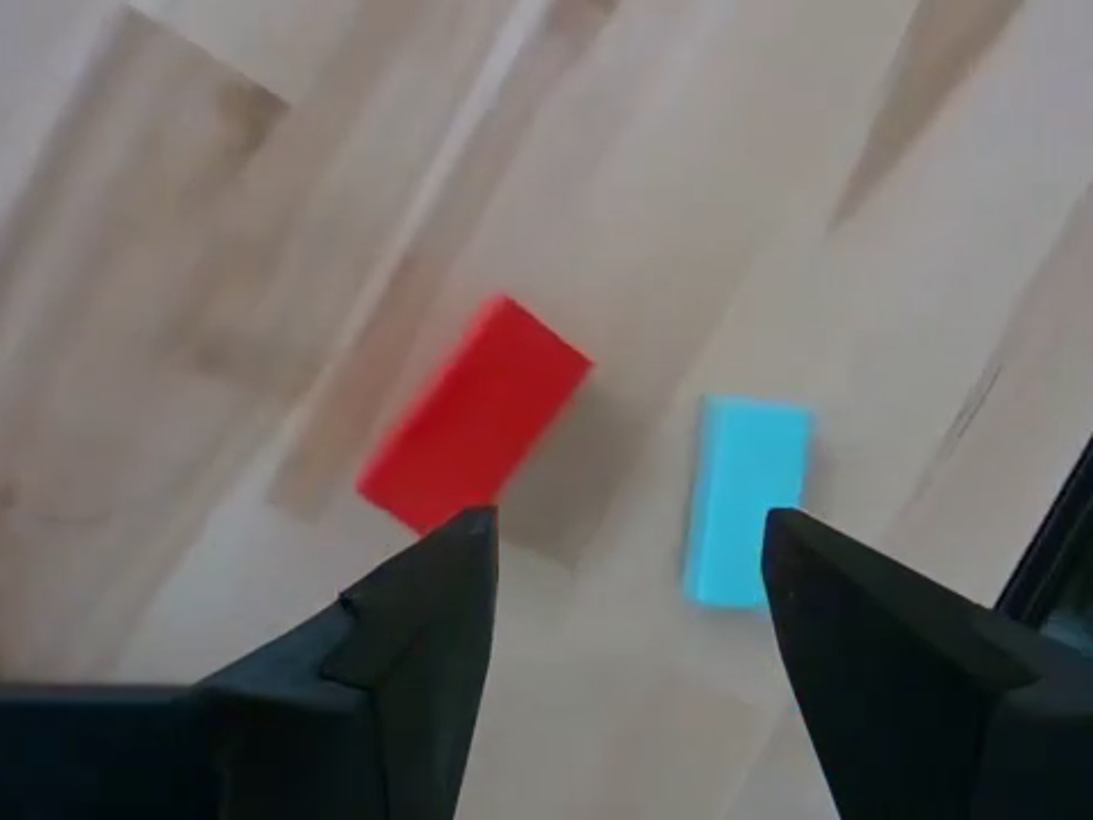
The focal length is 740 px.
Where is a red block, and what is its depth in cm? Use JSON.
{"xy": [474, 411], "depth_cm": 18.4}
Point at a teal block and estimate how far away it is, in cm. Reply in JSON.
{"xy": [748, 495], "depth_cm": 22.2}
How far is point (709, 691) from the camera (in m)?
0.239
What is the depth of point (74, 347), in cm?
19.0
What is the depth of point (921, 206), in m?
0.233
